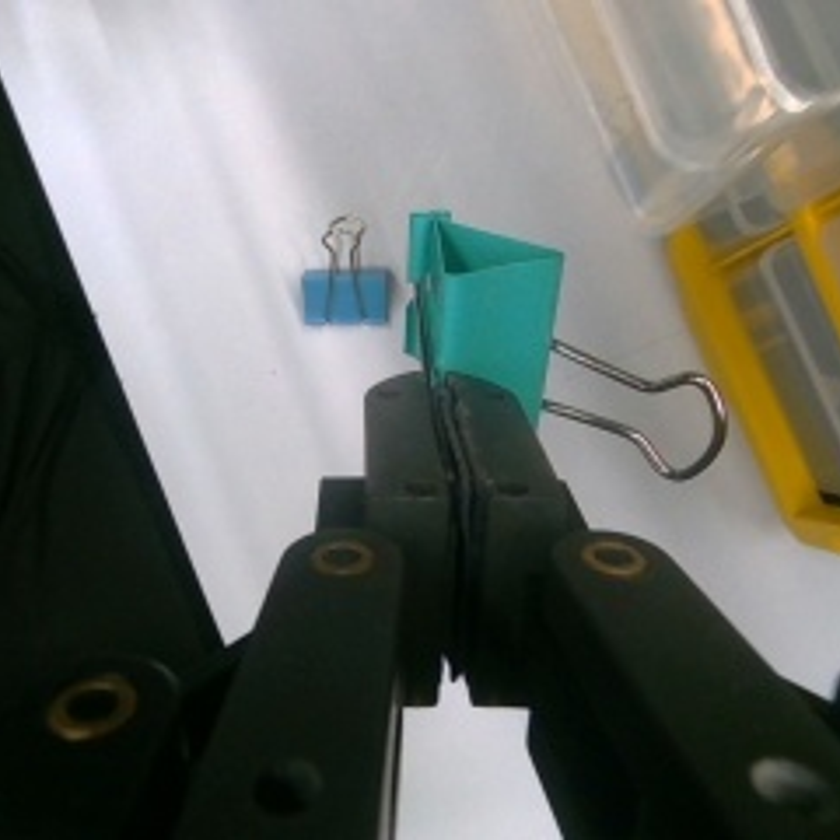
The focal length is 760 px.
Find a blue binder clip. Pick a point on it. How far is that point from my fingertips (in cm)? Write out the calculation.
Where the fingertips would meet: pixel (432, 478), depth ≈ 11.2 cm
Blue binder clip: pixel (344, 288), depth ≈ 37.5 cm
Ahead = object depth − fingertip depth = 37.5 − 11.2 = 26.3 cm
Right of the fingertips ≈ -2.2 cm
Down from the fingertips ≈ -7.4 cm
Distance = √(ahead² + right² + down²) = √(26.3² + (-2.2)² + (-7.4)²) = 27.4 cm
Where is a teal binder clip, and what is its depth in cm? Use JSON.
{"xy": [484, 341], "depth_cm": 12.8}
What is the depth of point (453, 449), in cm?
9.9
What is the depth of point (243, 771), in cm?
5.1
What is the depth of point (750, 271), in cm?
32.1
